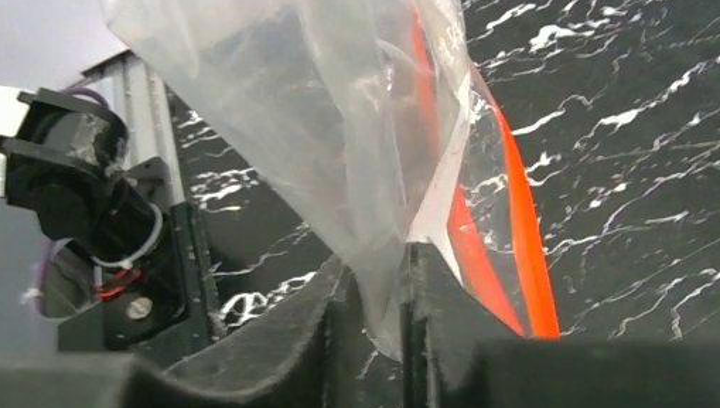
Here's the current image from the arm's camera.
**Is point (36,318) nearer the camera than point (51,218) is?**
No

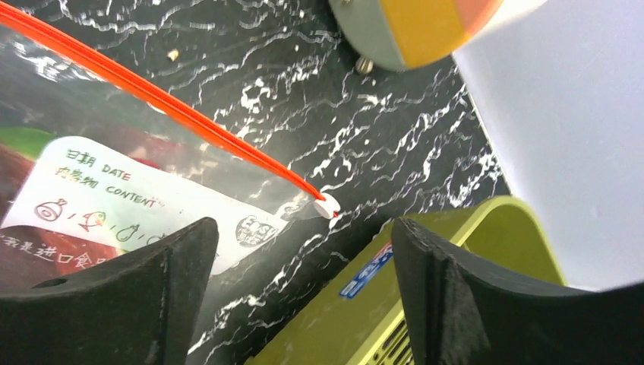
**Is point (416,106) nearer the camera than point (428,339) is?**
No

